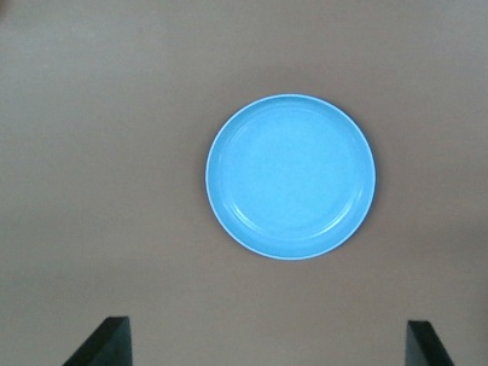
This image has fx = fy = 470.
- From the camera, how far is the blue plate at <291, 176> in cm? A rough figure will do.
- 56 cm.
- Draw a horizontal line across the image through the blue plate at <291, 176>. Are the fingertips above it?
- No.
